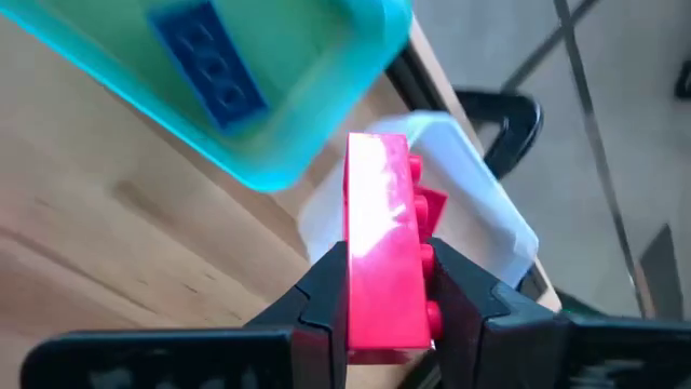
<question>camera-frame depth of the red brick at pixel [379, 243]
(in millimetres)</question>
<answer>Looks like 92 mm.</answer>
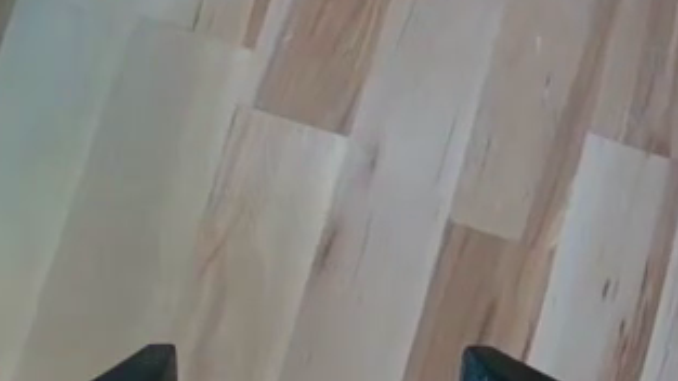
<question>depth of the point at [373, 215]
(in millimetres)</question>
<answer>Looks like 264 mm.</answer>
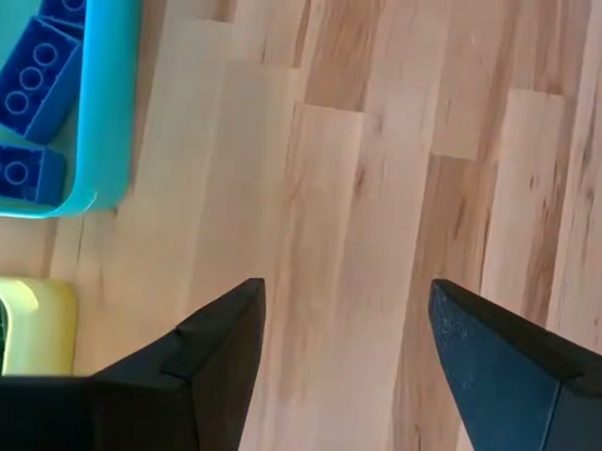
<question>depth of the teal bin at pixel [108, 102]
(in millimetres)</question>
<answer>Looks like 216 mm.</answer>
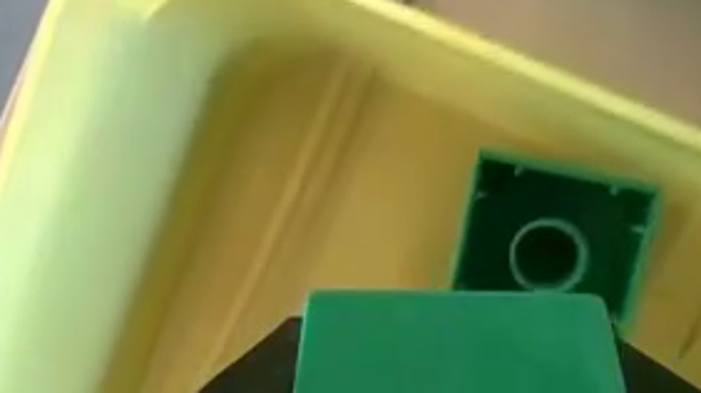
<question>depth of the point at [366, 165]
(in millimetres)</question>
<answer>Looks like 163 mm.</answer>
